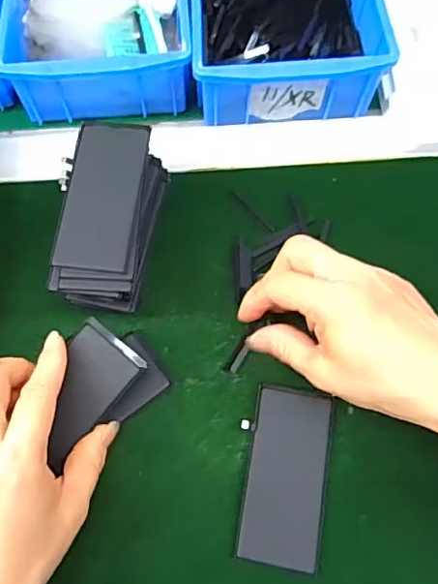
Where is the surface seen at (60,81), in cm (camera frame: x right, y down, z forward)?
(-11.2, -14.8, 37.6)

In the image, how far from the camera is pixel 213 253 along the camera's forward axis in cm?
37.0

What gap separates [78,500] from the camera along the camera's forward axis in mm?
278

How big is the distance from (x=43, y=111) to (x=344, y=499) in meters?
0.336

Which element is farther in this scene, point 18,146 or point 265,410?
point 18,146

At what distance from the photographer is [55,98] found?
0.389m

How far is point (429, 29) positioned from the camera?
445mm

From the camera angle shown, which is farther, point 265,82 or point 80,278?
point 265,82

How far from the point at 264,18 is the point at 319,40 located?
0.153ft

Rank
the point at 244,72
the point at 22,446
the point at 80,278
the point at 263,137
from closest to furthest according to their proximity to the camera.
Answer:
the point at 22,446, the point at 80,278, the point at 244,72, the point at 263,137

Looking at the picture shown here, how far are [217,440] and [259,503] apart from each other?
0.042 meters

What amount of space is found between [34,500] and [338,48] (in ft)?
1.235

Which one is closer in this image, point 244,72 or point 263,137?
point 244,72

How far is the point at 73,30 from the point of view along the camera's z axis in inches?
16.22

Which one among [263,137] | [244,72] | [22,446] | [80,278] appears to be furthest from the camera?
[263,137]

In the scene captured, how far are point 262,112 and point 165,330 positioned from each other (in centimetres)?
17.7

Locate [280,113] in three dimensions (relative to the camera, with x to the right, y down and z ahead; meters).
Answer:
(0.045, -0.131, 0.403)

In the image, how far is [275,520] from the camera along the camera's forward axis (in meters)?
0.304

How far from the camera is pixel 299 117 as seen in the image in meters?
0.409

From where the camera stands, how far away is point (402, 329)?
11.04 inches

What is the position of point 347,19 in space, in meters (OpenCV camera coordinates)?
(0.099, -0.211, 0.432)

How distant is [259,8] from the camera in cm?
43.3
